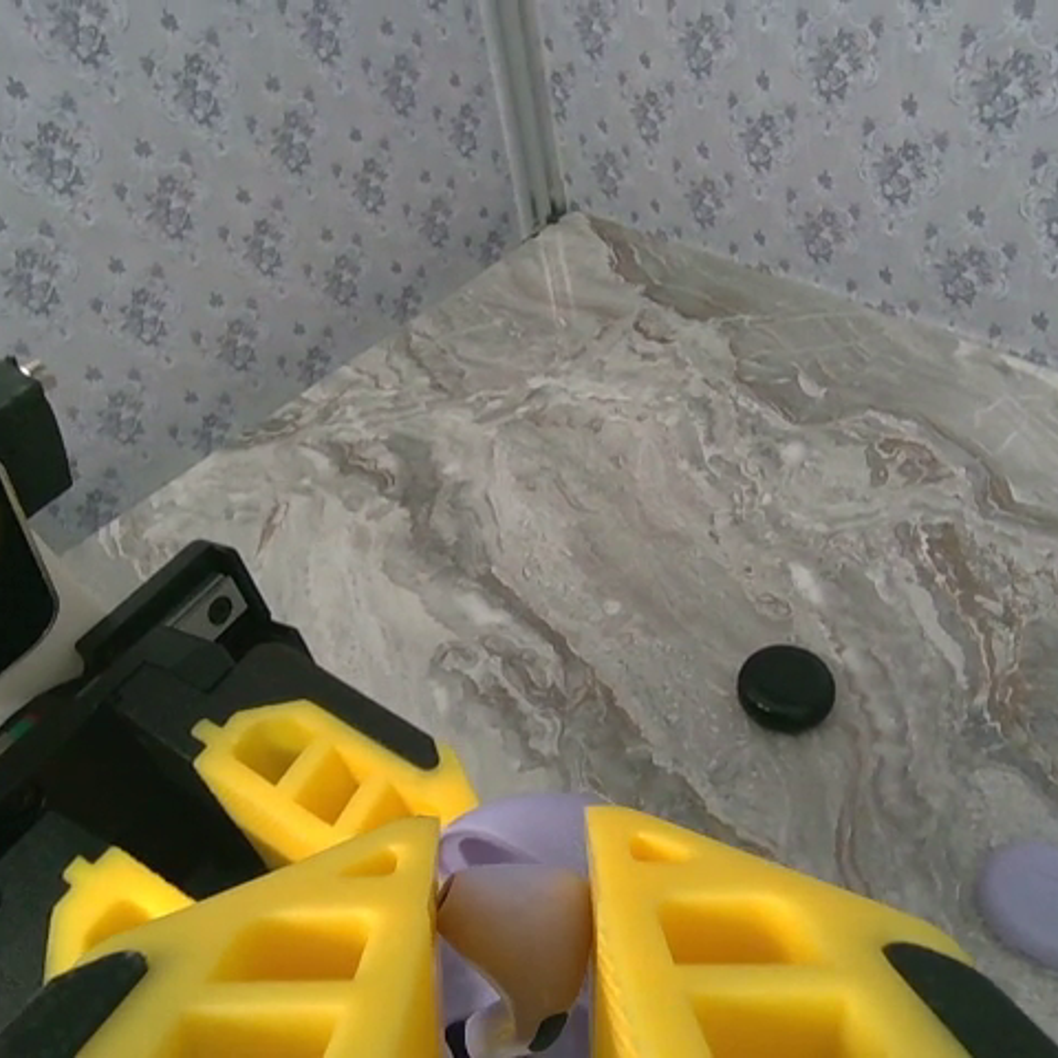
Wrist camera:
If the lilac disc seen at (1045, 900) is to end up where the pale bud is now, must it go right or left in the camera view?
left
If the arm picks up objects in order from the left of the image to the right, which does it grab first, the pale bud or the lilac disc seen at (1045, 900)?
the pale bud
